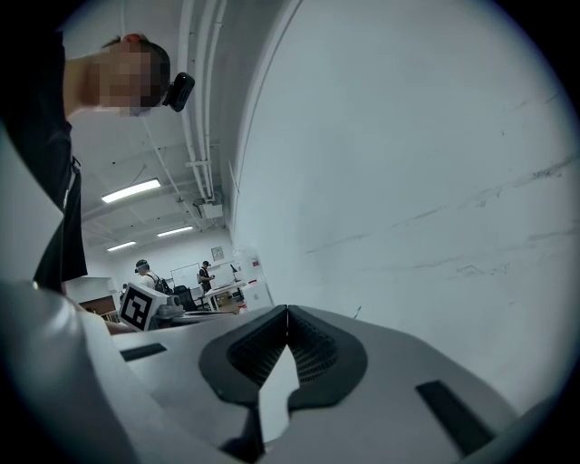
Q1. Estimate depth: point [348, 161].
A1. The z-distance from the camera to point [348, 161] is 13.8 in.

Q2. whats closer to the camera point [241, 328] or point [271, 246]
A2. In the comparison between point [241, 328] and point [271, 246], the closer to the camera is point [241, 328].

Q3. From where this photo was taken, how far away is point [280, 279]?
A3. The camera is separated from point [280, 279] by 43.3 in.

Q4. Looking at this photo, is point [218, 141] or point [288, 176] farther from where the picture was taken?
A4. In this photo, of point [218, 141] and point [288, 176], the more distant one is point [218, 141].

